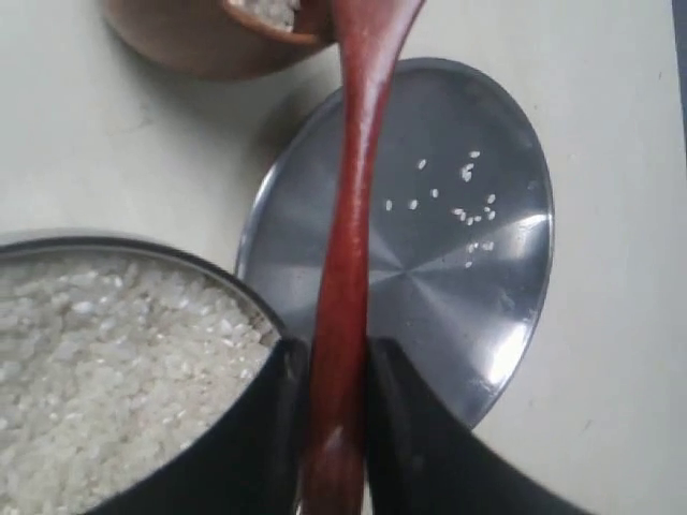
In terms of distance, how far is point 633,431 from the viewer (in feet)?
1.458

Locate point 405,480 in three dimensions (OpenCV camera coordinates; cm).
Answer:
(0.8, 3.1, 6.7)

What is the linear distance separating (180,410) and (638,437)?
0.431 metres

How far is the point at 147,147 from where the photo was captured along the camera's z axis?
18.5cm

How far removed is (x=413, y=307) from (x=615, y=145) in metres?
0.199

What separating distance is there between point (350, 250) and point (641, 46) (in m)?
0.346

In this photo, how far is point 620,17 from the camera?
341mm

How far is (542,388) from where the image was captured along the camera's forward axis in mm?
356

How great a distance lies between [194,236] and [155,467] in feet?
0.263

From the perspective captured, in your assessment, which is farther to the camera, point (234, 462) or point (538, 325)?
point (538, 325)

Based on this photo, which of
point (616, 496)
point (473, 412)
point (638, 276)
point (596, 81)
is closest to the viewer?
point (473, 412)

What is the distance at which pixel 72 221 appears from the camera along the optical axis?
176 millimetres

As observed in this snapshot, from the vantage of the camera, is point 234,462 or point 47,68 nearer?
point 234,462

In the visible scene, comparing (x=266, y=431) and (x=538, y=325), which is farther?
(x=538, y=325)

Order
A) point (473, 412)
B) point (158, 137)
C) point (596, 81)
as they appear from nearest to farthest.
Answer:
point (158, 137)
point (473, 412)
point (596, 81)

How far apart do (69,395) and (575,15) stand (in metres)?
0.322

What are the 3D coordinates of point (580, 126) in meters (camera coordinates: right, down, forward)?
(0.150, -0.069, 0.335)

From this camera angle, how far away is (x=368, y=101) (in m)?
0.112

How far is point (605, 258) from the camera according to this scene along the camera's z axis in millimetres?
377

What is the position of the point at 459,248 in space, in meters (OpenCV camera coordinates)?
(0.063, 0.007, 0.283)

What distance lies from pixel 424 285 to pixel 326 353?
173mm

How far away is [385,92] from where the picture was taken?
11.4 cm

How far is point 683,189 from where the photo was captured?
0.427 metres
